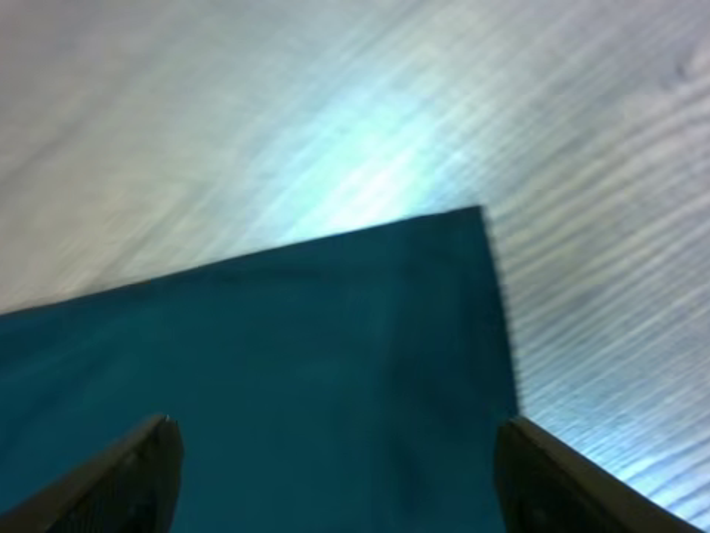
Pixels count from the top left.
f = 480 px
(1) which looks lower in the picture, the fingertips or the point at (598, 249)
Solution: In the picture, the fingertips appear lower than the point at (598, 249).
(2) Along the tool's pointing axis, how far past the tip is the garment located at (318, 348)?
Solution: About 6.5 inches.
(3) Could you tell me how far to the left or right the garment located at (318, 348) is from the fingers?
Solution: Probably 0.4 inches left.
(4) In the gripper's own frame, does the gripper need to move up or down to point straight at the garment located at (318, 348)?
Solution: Shift down.
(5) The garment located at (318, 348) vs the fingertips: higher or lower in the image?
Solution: The garment located at (318, 348) is higher in the image.
